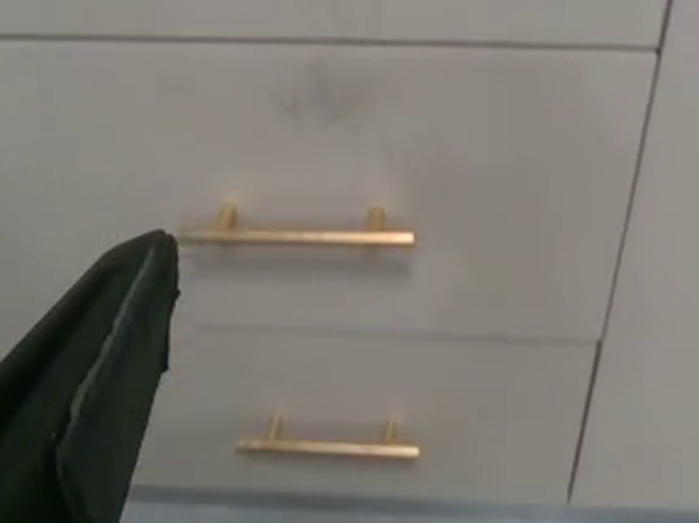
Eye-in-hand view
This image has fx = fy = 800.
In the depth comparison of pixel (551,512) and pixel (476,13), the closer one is pixel (476,13).
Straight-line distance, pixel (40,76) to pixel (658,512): 673mm.
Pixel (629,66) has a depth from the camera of 441mm.
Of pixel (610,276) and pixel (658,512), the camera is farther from pixel (658,512).
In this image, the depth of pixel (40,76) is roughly 483mm.
